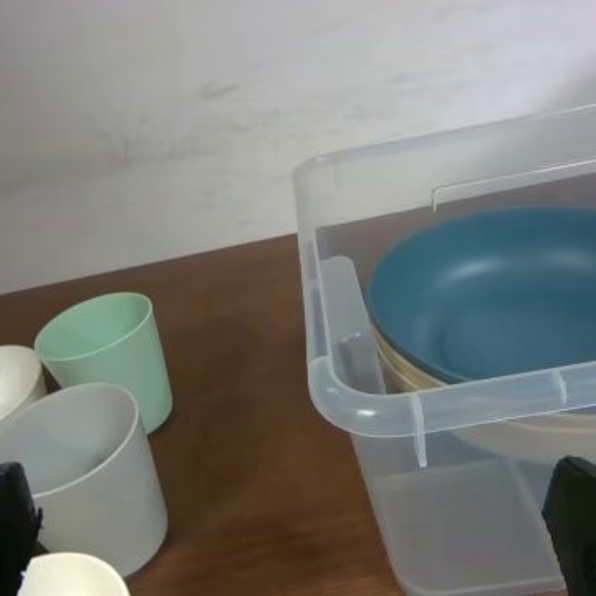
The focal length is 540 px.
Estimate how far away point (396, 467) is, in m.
0.181
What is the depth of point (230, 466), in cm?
33.4
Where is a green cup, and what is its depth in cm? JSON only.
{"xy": [75, 340], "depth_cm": 37.0}
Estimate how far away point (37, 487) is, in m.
0.276
